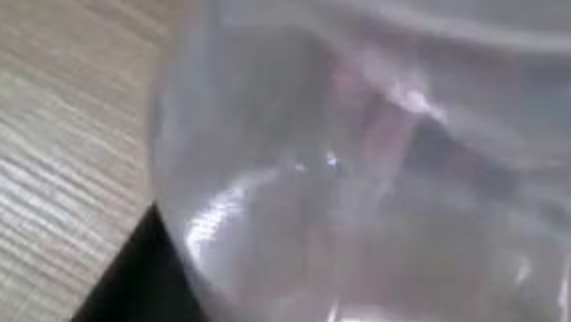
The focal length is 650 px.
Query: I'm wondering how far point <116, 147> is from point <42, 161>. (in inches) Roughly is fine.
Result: 1 in
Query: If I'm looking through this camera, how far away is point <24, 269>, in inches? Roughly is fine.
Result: 8 in
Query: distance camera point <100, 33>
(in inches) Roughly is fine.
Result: 10 in
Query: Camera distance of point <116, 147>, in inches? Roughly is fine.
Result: 9 in
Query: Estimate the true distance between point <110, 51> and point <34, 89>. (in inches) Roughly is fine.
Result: 1 in
